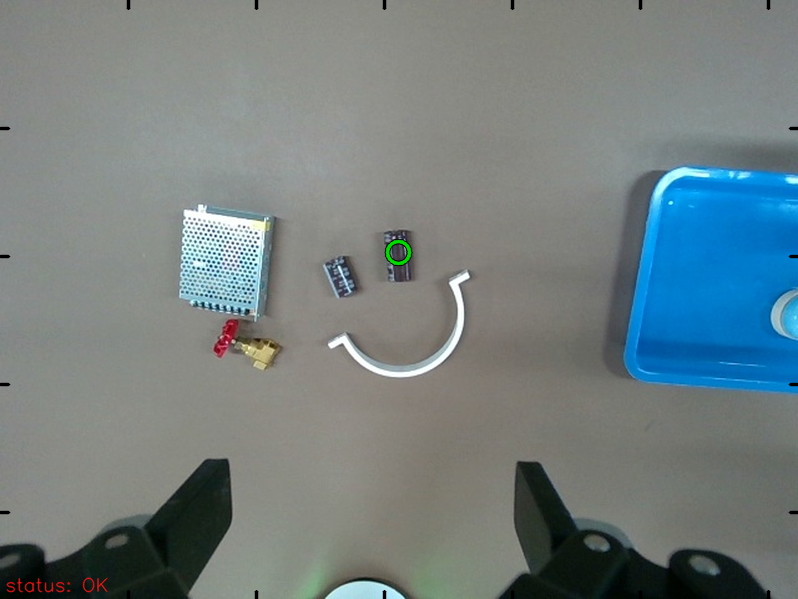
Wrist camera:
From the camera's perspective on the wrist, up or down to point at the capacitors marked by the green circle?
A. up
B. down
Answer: A
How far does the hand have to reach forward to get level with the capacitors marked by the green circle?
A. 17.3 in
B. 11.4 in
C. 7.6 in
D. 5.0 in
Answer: A
